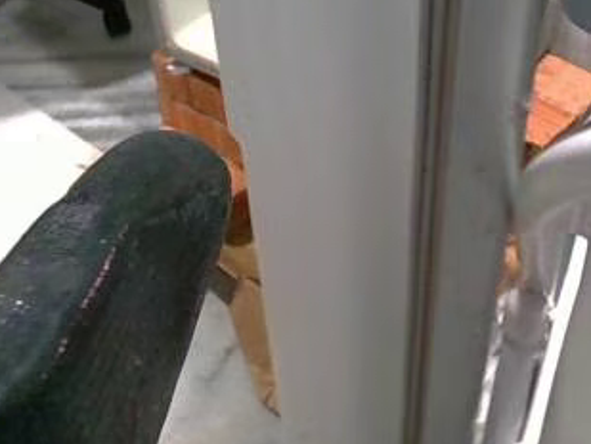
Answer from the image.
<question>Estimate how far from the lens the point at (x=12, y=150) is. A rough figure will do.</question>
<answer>1.24 m.</answer>
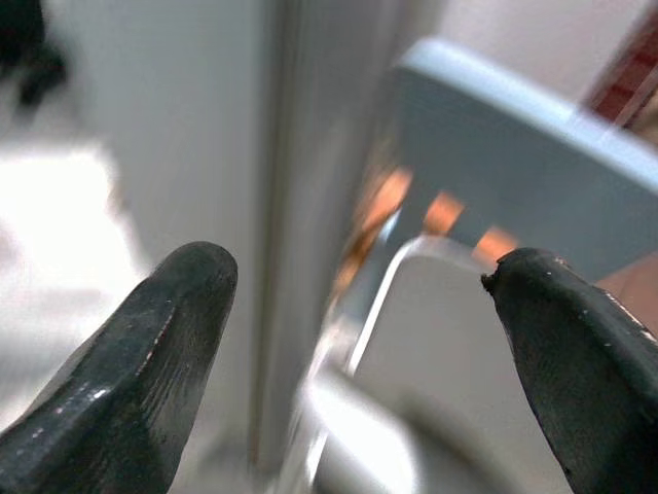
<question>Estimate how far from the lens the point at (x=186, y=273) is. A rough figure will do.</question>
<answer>0.08 m.</answer>
